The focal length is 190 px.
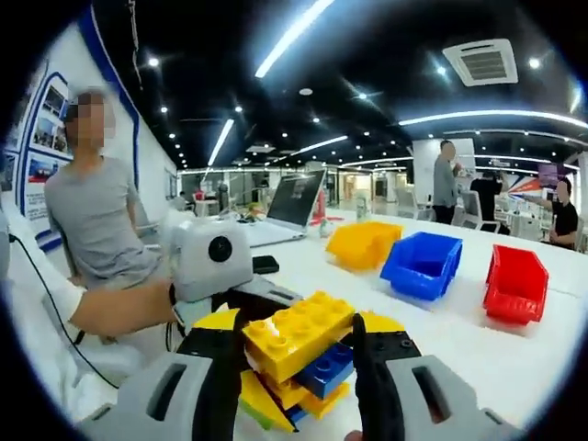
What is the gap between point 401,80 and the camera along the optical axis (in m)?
2.086

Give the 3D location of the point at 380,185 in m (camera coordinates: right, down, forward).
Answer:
(2.240, -0.994, 4.841)

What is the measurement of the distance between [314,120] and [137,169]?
151.91 inches

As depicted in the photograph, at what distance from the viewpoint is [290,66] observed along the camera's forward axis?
6.976 feet

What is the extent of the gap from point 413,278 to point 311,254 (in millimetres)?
285

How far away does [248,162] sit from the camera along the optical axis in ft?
17.250

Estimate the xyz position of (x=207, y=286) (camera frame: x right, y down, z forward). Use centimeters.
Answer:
(-7.8, 5.5, 14.7)

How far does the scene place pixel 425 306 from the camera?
0.754ft

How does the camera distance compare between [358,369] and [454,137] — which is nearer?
[358,369]

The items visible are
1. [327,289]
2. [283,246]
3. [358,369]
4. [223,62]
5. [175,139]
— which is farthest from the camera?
[175,139]

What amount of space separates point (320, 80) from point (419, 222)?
2785 millimetres

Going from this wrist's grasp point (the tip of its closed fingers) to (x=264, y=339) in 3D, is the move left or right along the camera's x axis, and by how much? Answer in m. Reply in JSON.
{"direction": "left", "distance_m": 0.028}

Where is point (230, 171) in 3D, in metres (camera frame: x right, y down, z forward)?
(-1.979, -1.485, 5.320)

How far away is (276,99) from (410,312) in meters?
3.807

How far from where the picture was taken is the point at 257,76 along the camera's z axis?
211.7cm

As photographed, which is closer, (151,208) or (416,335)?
(416,335)

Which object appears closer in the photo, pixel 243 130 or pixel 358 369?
pixel 358 369

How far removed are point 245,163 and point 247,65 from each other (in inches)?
133.30

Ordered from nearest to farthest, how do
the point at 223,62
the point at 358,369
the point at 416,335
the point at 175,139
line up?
the point at 358,369
the point at 416,335
the point at 223,62
the point at 175,139

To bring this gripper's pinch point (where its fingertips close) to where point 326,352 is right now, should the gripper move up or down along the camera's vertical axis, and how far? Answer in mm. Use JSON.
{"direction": "down", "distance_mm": 18}

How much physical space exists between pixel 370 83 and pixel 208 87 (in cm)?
266.7

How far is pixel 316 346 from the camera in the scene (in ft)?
0.282

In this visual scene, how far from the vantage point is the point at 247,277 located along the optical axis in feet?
0.592

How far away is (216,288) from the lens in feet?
0.507

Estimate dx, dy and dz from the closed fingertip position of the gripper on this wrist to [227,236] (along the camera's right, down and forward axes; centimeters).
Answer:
(-7.1, -4.3, 3.0)

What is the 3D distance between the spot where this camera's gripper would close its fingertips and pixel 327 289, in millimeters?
205

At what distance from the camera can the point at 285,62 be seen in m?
2.011
